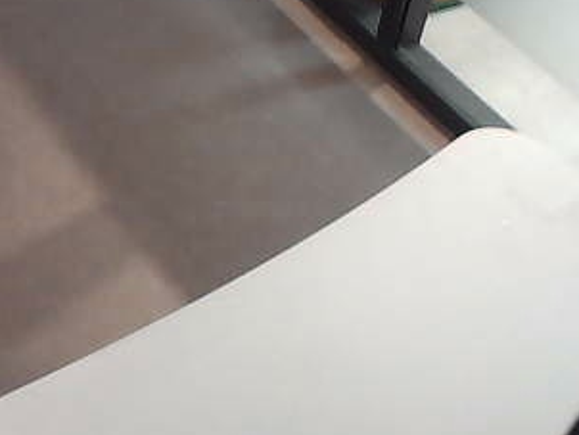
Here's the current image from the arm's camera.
**Depth of the surface at (549, 219) from the viewer (metres)? Tell me briefly.**
I'd estimate 0.60 meters.

**Along the viewing direction, how far away is the surface at (106, 297) (metres)? Tell me briefly.**
Close to 1.52 meters.

**What's the distance to the surface at (211, 215) from the camera position (metres)? Tell me briefly.**
Around 1.69 meters.

**How far off is the surface at (301, 200) from whoever took this picture (metres)? Tell me briefly.**
Maybe 1.75 meters.

**From the camera's point of view, is the surface at (22, 276) or the surface at (238, 23) farther away? Tell me briefly.**
I think the surface at (238, 23).

**How much distance separates the camera from the surface at (181, 89) (metres)? Tell me briefly.**
It's about 1.94 meters away.

